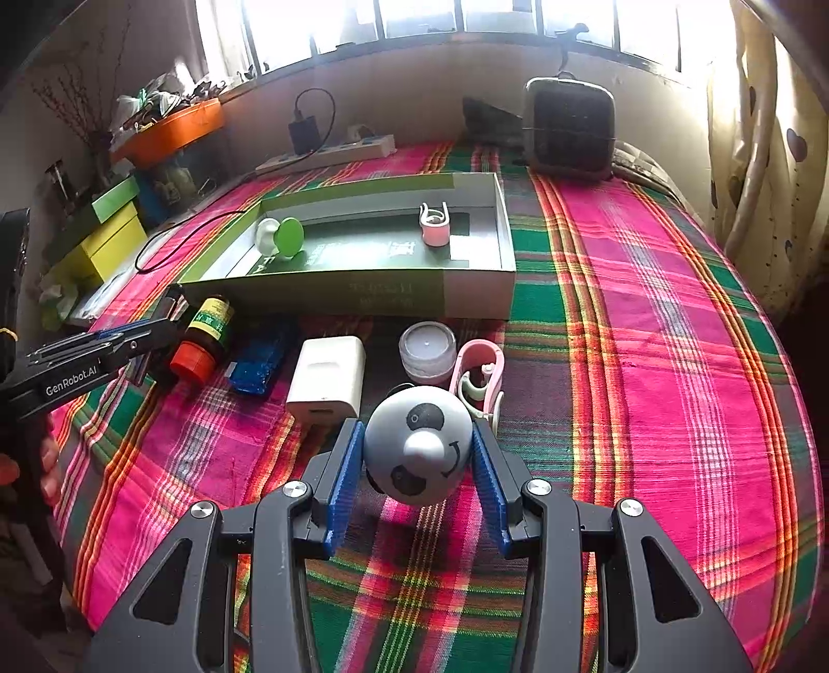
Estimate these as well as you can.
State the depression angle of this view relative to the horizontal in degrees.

47 degrees

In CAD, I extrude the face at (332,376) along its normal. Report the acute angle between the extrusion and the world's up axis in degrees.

2 degrees

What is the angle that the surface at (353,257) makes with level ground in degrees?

1 degree

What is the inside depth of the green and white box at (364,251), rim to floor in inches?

1.3 in

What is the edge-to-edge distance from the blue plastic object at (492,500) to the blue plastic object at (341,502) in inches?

1.5 in

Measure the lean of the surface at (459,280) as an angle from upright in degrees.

1 degree

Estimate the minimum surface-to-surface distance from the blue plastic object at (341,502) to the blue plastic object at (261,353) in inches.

2.7 in

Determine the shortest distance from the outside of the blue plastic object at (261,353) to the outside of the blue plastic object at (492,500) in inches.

4.3 in

